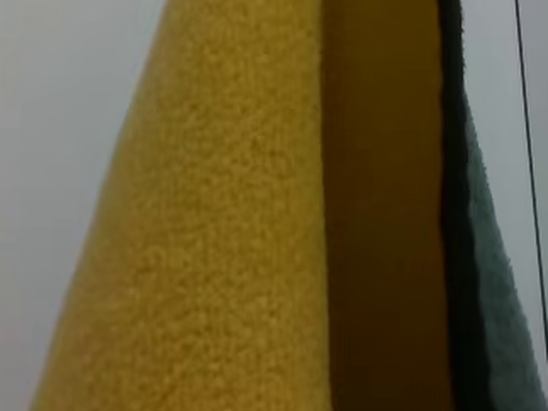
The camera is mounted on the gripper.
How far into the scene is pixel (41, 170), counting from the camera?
49.8 centimetres.
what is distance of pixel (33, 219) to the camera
48.9 centimetres.
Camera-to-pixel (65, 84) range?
51.8 centimetres.
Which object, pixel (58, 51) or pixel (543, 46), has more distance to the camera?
Pixel (543, 46).
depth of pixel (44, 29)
51.6 centimetres.
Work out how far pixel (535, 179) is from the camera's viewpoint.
85.5 centimetres.
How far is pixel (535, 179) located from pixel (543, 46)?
12.2 centimetres.
